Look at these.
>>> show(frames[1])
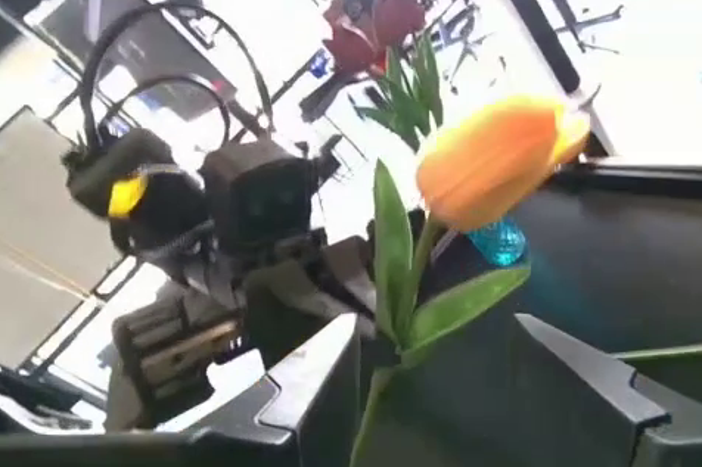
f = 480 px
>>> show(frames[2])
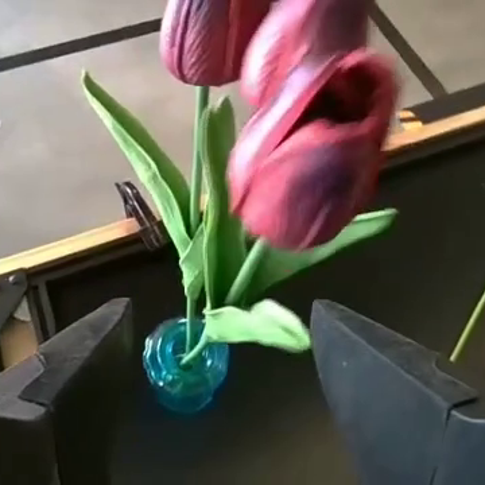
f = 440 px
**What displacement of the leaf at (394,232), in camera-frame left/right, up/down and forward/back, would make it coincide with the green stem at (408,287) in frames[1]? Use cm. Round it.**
right: 1 cm, down: 2 cm, forward: 1 cm

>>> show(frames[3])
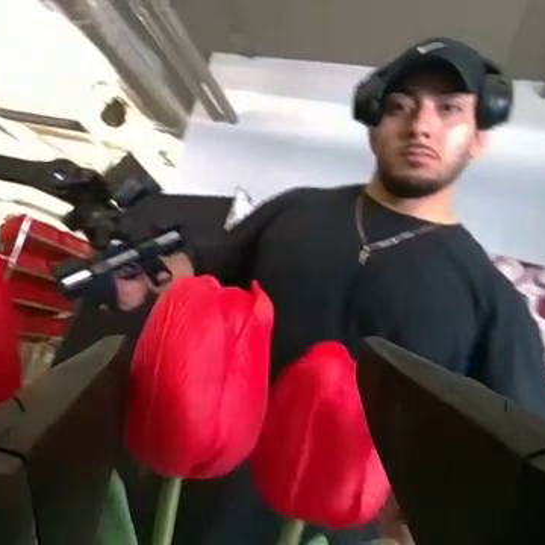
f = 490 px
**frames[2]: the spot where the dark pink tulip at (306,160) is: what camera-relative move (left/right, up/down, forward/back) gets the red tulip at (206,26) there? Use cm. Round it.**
right: 2 cm, down: 5 cm, back: 3 cm

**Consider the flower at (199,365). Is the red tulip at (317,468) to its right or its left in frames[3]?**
right

